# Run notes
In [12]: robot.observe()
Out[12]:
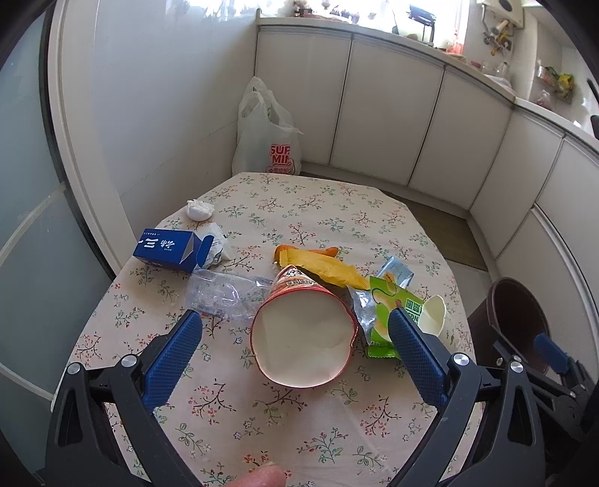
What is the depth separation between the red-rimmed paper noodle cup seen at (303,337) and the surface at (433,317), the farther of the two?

8.2 centimeters

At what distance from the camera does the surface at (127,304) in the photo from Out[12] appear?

28.0 centimeters

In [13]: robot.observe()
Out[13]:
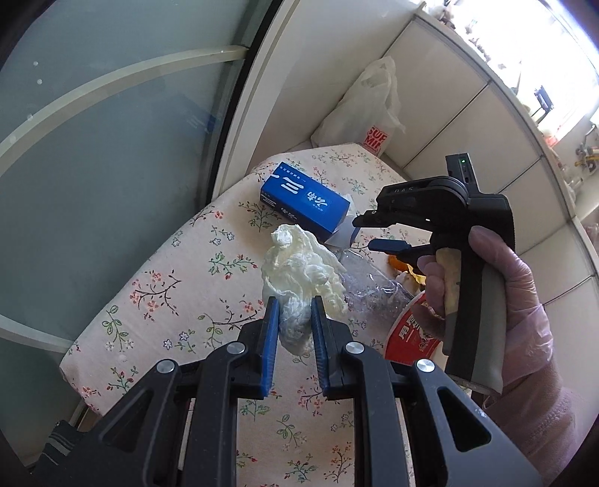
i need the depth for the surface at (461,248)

15.0 centimeters

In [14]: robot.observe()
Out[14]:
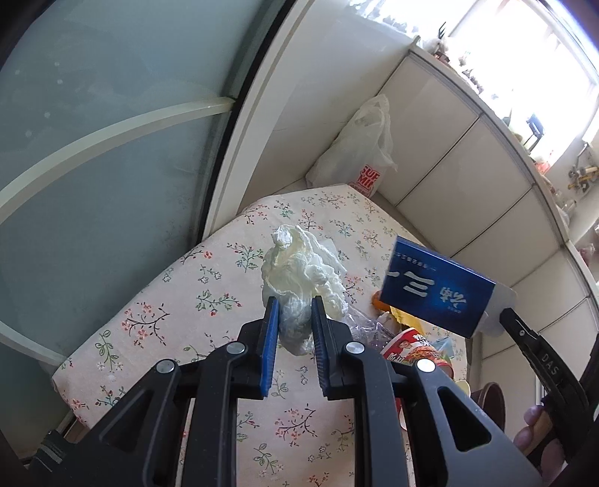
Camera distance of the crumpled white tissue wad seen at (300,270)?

13.3 centimeters

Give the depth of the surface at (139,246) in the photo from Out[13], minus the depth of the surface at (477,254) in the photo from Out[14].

-67.6 centimeters

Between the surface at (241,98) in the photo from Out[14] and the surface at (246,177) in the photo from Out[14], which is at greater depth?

the surface at (246,177) in the photo from Out[14]

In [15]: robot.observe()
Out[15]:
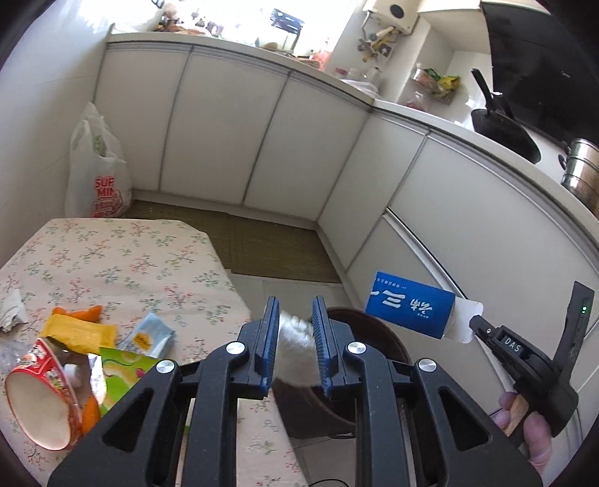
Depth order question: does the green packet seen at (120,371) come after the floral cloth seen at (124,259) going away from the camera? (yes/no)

no

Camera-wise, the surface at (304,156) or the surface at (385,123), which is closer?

the surface at (385,123)

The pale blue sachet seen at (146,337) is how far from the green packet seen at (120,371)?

7.8 centimeters

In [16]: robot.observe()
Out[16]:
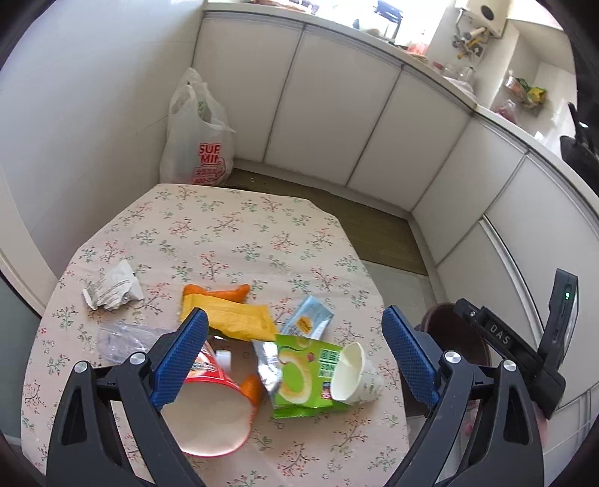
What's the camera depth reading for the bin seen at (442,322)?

47.5 centimeters

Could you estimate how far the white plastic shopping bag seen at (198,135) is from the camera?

70.1 centimeters

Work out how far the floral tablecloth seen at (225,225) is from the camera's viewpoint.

45.0 centimeters

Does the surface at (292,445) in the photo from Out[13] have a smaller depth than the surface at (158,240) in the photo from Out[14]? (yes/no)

yes

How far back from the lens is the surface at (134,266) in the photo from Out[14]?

23.8 centimeters

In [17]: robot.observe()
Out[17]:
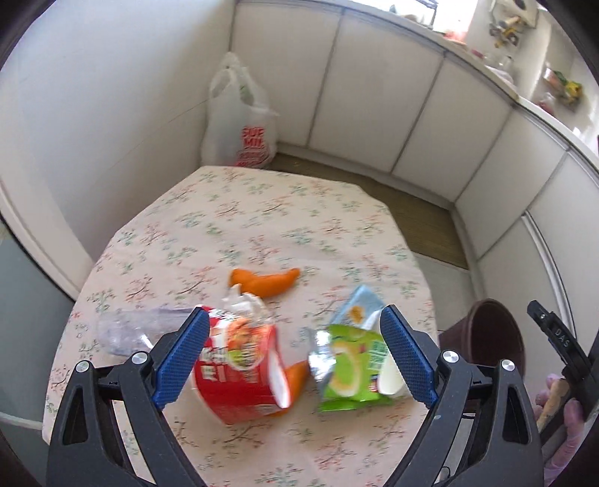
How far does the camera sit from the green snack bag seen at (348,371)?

23.8 centimeters

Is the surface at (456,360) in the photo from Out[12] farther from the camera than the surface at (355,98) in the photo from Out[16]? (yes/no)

no

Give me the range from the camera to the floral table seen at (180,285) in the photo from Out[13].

21.4 centimeters

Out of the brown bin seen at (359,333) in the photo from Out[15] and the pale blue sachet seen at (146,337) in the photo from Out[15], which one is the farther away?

the brown bin

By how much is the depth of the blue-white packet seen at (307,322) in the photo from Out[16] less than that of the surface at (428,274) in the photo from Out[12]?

6.3 centimeters

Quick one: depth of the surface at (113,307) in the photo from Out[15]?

28.9 centimeters

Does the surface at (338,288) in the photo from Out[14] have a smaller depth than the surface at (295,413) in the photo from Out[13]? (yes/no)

yes

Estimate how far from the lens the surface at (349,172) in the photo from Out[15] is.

101.3 centimeters

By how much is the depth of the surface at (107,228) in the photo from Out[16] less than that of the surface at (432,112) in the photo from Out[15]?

73.5 centimeters

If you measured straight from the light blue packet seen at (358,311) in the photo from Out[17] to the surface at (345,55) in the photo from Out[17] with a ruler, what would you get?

86.2 centimeters

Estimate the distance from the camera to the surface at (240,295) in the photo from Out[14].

28.0 centimeters

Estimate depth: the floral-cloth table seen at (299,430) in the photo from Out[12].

20.2 centimeters

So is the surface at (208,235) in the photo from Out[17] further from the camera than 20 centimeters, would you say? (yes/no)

yes

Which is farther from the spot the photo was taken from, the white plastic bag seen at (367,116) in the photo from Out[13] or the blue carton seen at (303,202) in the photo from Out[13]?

the white plastic bag

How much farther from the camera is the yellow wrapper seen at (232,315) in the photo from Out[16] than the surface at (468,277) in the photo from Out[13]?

15.6 centimeters

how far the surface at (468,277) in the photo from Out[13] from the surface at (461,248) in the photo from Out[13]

3.2 centimeters

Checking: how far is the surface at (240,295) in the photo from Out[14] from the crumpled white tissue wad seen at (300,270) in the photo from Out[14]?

16.9 centimeters

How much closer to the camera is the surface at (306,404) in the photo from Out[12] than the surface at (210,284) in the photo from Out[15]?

19.7 centimeters

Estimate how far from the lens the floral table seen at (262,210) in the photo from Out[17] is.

44.0 centimeters

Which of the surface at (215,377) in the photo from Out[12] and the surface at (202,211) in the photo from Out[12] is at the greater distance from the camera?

the surface at (202,211) in the photo from Out[12]

